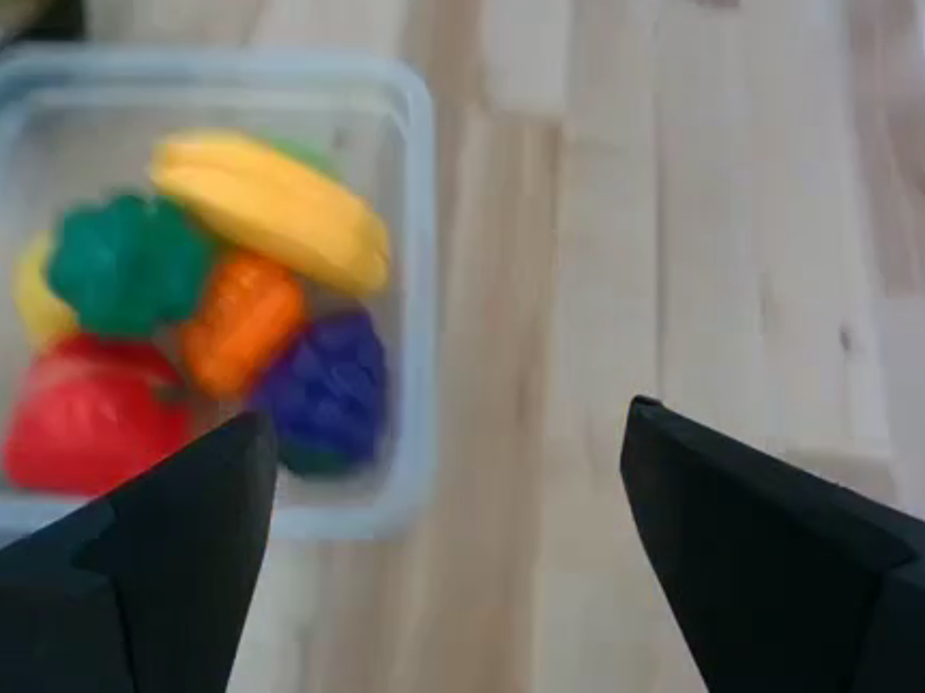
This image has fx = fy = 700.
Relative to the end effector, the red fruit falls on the left.
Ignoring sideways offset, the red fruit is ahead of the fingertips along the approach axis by 96 mm.
